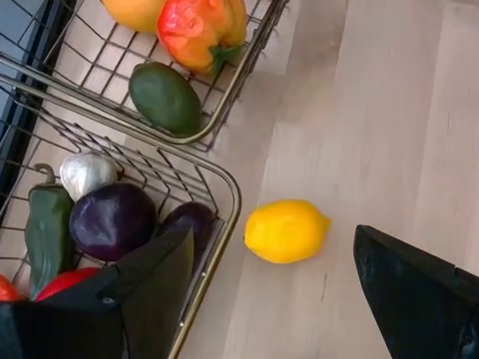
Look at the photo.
Q: Which gripper side, right or left, should face the dark green pepper located at (48, 229) for a sideways push, as the camera sees it?
A: Left.
Q: Viewed from the camera, which direction does the yellow lemon move if it trades places with the dark green pepper located at (48, 229): right or left?
A: Left.
